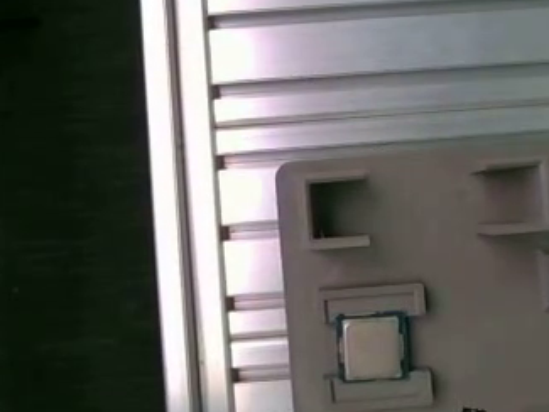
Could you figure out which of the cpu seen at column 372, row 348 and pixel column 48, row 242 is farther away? pixel column 48, row 242
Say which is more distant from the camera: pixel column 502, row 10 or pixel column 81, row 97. pixel column 81, row 97
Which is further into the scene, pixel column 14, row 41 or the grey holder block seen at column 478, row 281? pixel column 14, row 41
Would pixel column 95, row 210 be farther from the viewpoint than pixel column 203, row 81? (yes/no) yes
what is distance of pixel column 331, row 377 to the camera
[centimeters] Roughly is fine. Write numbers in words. thirty-six centimetres
